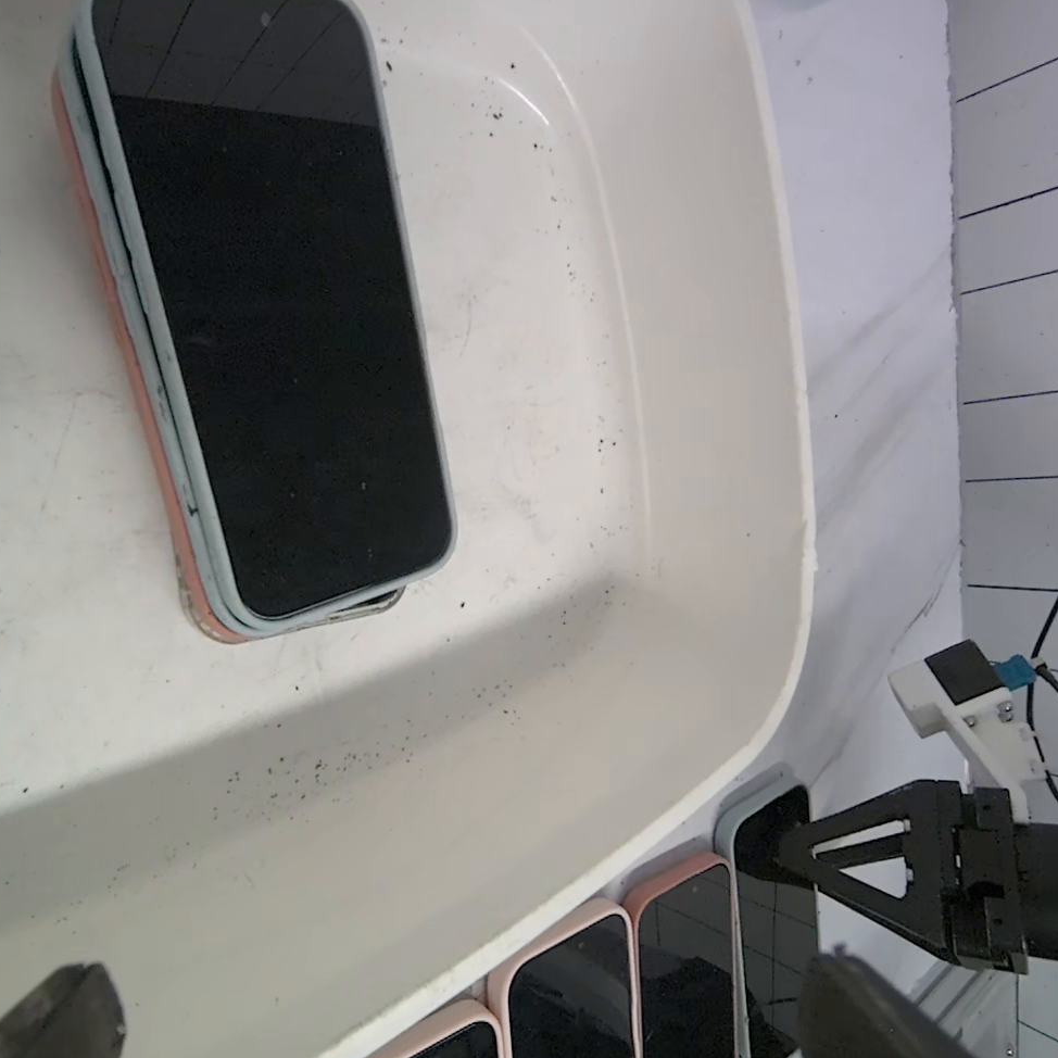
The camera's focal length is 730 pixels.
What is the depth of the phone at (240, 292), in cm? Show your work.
Actual size ≈ 8.1 cm
Endpoints: (117, 320), (407, 255)
Apparent size = √((407 − 117)² + (320 − 255)²) = 297 px
Distance from the camera = focal length × actual size ÷ apparent size = 730 × 8.1 ÷ 297 = 19.9 cm
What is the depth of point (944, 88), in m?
0.494
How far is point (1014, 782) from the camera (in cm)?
33.3
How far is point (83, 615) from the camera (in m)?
0.207
